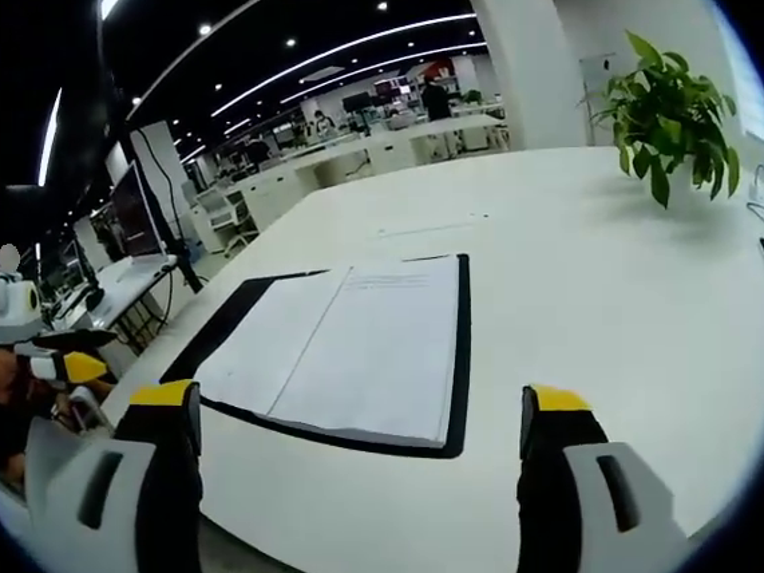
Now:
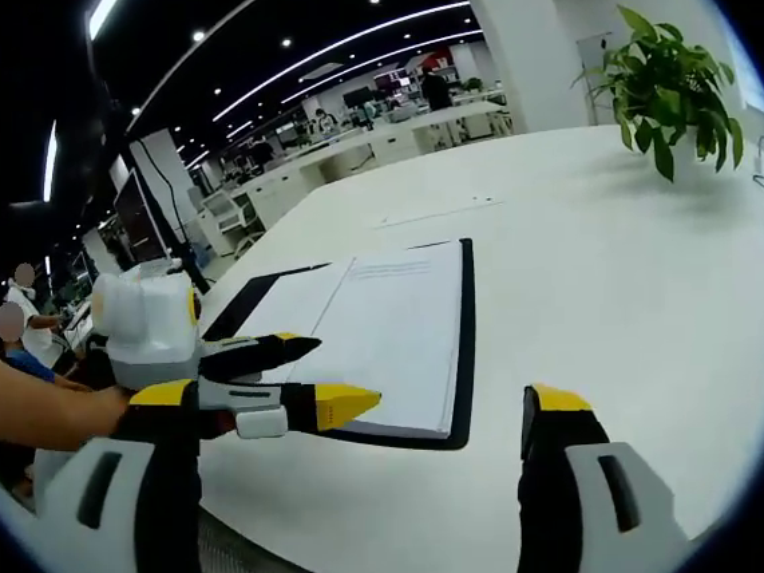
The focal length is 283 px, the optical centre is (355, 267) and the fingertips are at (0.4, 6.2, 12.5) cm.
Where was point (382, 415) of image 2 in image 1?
[378, 423]
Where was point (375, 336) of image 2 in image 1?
[372, 346]
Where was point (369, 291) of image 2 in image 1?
[367, 301]
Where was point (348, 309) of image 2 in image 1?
[345, 318]
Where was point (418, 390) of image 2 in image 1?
[414, 400]
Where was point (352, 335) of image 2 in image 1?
[349, 344]
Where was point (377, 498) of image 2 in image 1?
[373, 503]
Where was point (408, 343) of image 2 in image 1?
[405, 354]
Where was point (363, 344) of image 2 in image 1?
[360, 354]
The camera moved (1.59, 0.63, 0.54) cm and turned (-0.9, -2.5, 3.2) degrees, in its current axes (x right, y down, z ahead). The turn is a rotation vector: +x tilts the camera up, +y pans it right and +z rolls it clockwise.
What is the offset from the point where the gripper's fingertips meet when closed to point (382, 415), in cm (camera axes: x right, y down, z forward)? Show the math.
Match in image 1: (378, 423)
Lens distortion: too large to triangulate
Estimated depth ≈ 21.8 cm
Right of the camera ≈ 2.3 cm
Down from the camera ≈ 12.7 cm
From the fingertips = (right, down, depth) - fingertips = (2.3, 12.7, 21.8) - (0.4, 6.2, 12.5) = (1.9, 6.5, 9.3) cm
Would closing now pinch that exact spot? no
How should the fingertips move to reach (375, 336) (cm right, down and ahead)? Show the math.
Match in image 1: (372, 346)
Lens distortion: small
Corrected for the turn = (372, 346) rotated by (0.9, 2.5, -3.2) degrees = (389, 340)
Parallax in x = 389 - 375 = 14 px
Pixels from centre = 389 - 355 = 34 px
Depth = (focal length * move right - pixels from centre * move ahead) / parallax = (283 * 1.59 - 34 * 0.54) / 14 = (449.97 - 18.36) / 14 = 431.61 / 14 = 30.8 cm
Right of the camera ≈ 2.2 cm
Down from the camera ≈ 7.7 cm
From the fingertips = (right, down, depth) - fingertips = (2.2, 7.7, 30.8) - (0.4, 6.2, 12.5) = (1.8, 1.5, 18.3) cm
Would closing now pinch that exact spot? no
